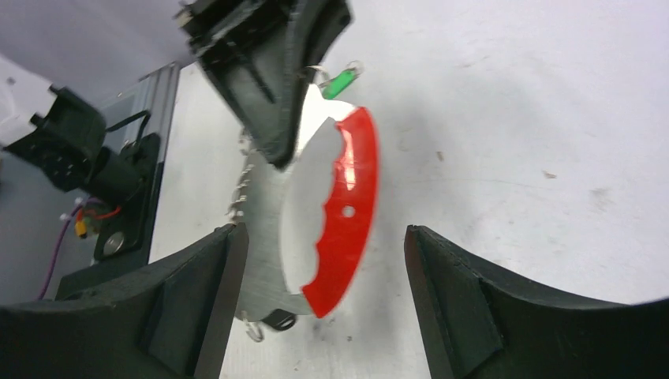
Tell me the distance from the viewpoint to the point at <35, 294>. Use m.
0.437 m.
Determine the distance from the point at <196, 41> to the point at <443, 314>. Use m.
0.201 m.
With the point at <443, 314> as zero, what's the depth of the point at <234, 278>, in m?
0.031 m.
